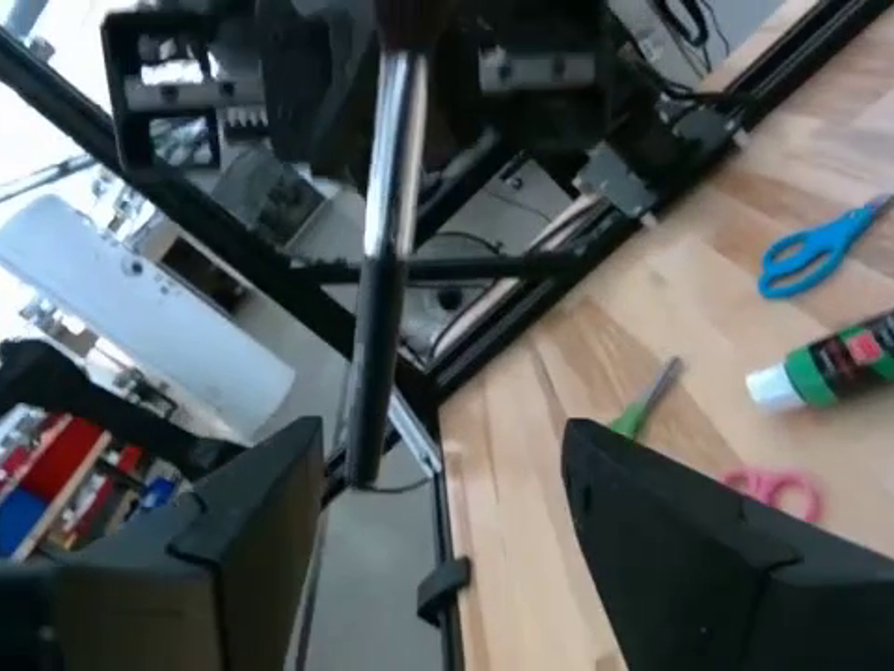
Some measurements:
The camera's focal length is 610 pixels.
[request] State whether the green paint bottle at (857, 360) appears left or right of the gripper.
A: right
B: left
[reply] A
[request] I need to point straight at the brush at (377, 342). How much left/right, how much up/down?
[reply] 1.3 cm to the left, then 0.1 cm up
[request] How far is the brush at (377, 342) beyond where the jaws currently end, along the gripper axis?
A: 20.1 cm
B: 4.9 cm
C: 2.4 cm
D: 9.9 cm
[reply] B
